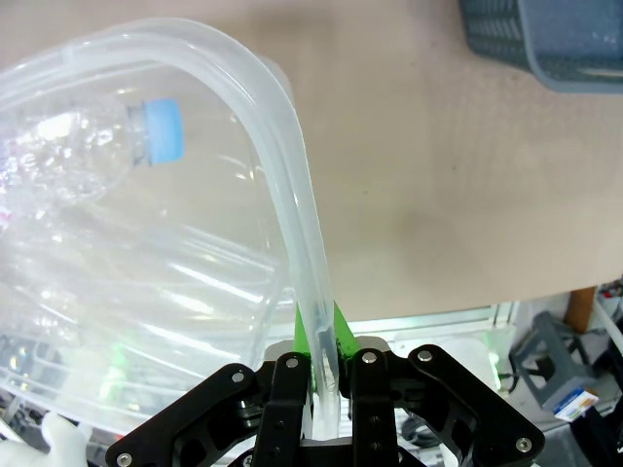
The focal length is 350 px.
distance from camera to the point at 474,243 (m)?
0.346 meters from the camera.
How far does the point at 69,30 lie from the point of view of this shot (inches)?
9.7 inches.
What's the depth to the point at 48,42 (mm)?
250 millimeters, roughly.
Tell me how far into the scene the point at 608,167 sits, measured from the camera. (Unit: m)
Depth: 0.286 meters.
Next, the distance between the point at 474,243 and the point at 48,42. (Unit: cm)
Roughly 50.2 centimeters.
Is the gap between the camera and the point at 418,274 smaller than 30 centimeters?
No.
